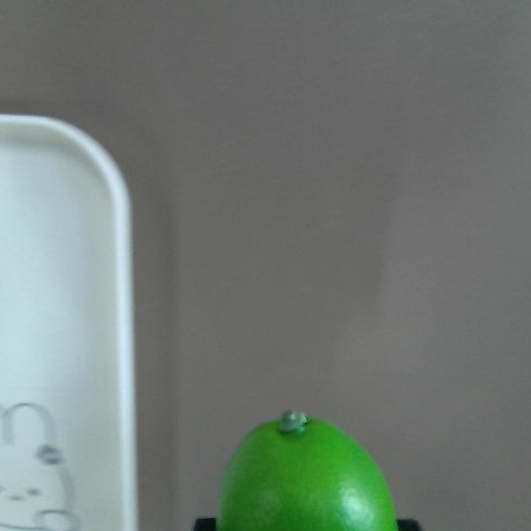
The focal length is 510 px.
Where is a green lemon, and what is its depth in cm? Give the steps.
Location: (298, 475)
Endpoints: (226, 471), (379, 471)
Span in pixels = 379 - 226 = 153 px
True span ≈ 4.3 cm
Depth = focal length · true span / span in pixels = 510 · 4.3 / 153 = 14.3 cm
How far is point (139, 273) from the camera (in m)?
0.21
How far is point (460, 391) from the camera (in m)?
0.21
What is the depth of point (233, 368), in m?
0.22
